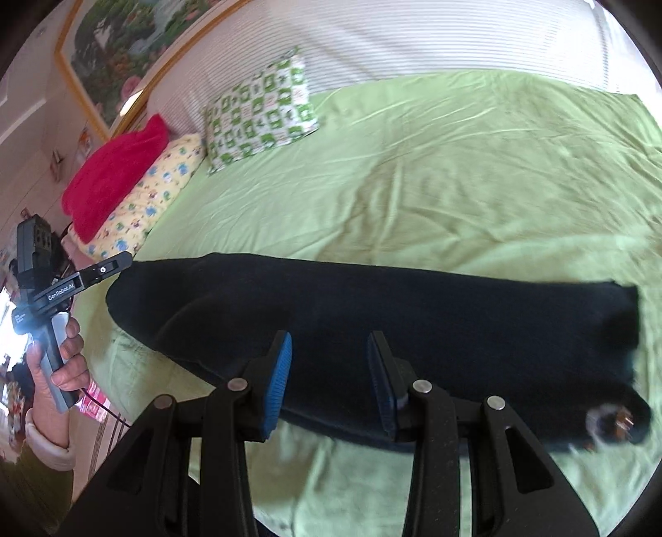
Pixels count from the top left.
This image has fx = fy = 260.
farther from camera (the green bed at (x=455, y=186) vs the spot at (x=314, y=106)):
the spot at (x=314, y=106)
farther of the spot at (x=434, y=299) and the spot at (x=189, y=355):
the spot at (x=189, y=355)
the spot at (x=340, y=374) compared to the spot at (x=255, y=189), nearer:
the spot at (x=340, y=374)
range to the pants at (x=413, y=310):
15.2 centimetres
